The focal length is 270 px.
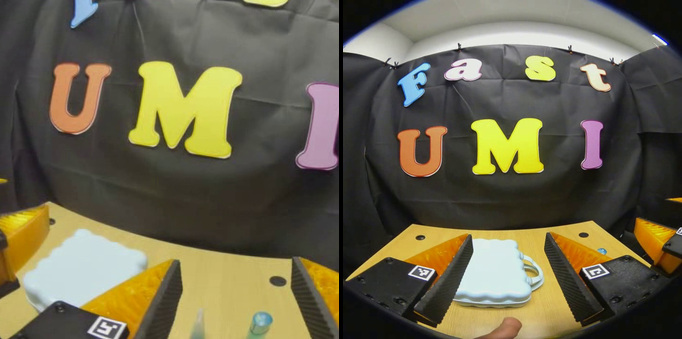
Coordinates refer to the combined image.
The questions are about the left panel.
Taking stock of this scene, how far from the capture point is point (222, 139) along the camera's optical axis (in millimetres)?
836

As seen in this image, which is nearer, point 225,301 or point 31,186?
point 225,301

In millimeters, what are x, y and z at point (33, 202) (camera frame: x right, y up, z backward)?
(-678, -194, -1114)

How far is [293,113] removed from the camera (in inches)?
29.38

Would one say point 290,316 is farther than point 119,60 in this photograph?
No

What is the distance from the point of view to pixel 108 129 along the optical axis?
0.959 metres

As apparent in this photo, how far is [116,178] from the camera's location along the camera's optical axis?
978mm

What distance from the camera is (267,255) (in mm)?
878

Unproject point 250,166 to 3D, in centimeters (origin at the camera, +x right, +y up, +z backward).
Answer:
(26.6, 0.7, -81.3)

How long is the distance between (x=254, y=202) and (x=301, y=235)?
243 mm

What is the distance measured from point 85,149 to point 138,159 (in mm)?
239

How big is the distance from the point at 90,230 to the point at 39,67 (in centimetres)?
85.6

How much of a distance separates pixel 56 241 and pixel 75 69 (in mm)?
760

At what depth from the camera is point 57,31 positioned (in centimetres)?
97.6

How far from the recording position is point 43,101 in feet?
3.381

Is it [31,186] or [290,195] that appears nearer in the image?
[290,195]

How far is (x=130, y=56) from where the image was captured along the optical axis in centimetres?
89.7
